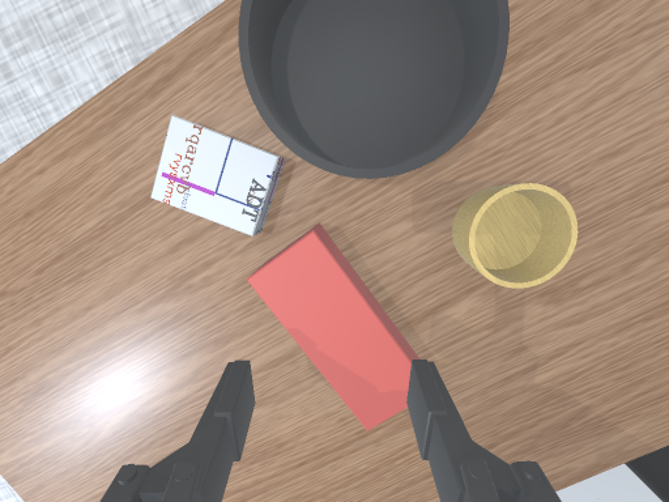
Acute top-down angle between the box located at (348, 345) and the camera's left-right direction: 54 degrees
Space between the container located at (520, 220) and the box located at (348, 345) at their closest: 5.4cm
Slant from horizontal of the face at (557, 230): 88 degrees
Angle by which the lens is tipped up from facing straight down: 11 degrees
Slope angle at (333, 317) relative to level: 0 degrees
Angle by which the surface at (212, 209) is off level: 0 degrees
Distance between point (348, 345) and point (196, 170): 12.1cm
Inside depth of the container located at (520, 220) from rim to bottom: 2.3cm
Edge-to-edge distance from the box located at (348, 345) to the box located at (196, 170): 1.6cm
